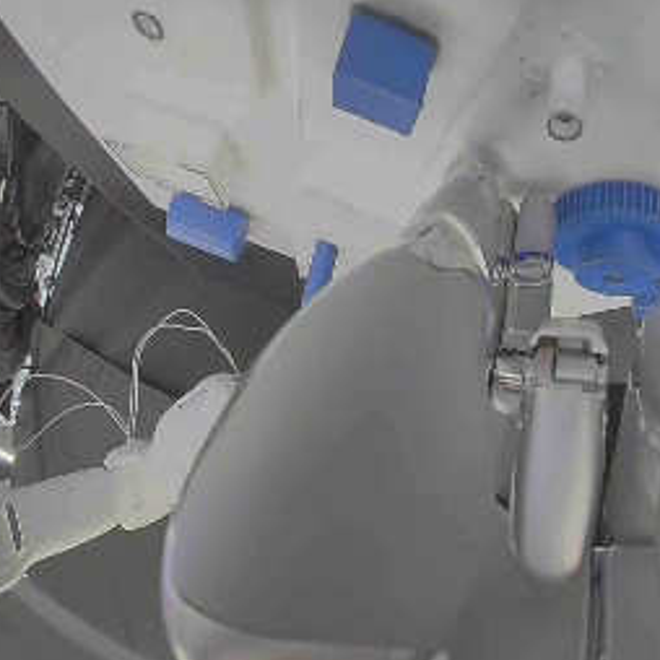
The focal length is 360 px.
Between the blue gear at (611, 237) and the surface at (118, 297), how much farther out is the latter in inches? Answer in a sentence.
Depth difference is 43.8 inches.
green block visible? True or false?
False.
